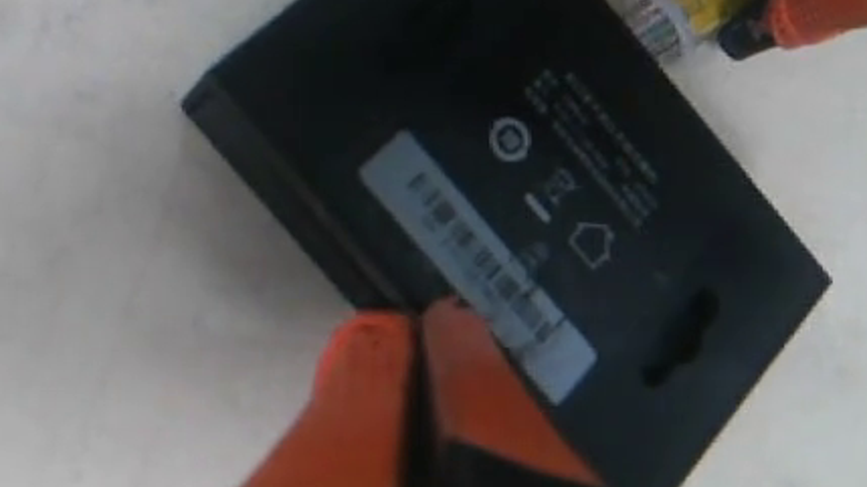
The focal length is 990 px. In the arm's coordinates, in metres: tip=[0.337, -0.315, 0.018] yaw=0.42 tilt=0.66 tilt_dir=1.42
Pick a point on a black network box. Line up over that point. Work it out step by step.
Black network box: at (514, 176)
Where the gripper would land: (356, 361)
Gap right in the image: about 0.013 m
Gap up in the image: about 0.025 m
Image right, in the arm's axes = (cos(yaw), sin(yaw)) = (cos(0.42), sin(0.42)) = (0.913, 0.408)
Image up, in the arm's axes = (-sin(yaw), cos(yaw)) = (-0.408, 0.913)
Move = gap right * image right + gap up * image up = 0.013 * (0.913, 0.408) + 0.025 * (-0.408, 0.913) = (0.002, 0.028) m
Target = tip + move = (0.337, -0.315) + (0.002, 0.028) = (0.339, -0.287) m
Length of the move = sqrt(0.002^2 + 0.028^2) = 0.028 m
Lined up to begin with (within 0.02 m)? 0.028 >= 0.02, so no
